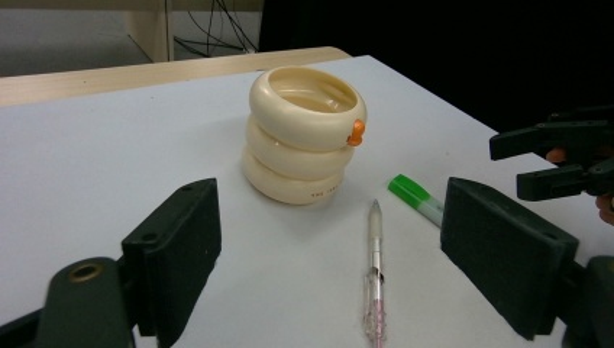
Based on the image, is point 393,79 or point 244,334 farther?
point 393,79

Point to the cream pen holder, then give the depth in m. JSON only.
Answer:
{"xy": [306, 134], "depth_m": 0.237}

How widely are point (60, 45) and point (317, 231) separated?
2.12 meters

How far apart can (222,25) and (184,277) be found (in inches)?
87.57

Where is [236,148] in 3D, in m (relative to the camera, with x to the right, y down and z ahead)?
(-0.074, -0.027, 0.339)

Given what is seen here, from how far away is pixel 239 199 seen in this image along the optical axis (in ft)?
0.94

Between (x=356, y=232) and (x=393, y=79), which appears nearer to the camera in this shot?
(x=356, y=232)

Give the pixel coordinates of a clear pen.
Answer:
(375,273)

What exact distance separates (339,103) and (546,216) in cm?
29.6

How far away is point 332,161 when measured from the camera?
0.861 feet

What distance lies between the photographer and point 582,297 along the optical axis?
6.2 centimetres

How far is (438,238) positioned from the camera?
0.31m

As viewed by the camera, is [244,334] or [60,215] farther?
[60,215]

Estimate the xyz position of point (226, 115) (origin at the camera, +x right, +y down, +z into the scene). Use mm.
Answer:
(-95, -70, 380)

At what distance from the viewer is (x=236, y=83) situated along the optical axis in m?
0.44

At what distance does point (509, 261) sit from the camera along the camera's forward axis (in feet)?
0.25

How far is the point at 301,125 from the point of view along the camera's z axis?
23.4cm

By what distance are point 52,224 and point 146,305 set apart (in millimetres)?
220

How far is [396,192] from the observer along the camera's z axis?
33.9 centimetres
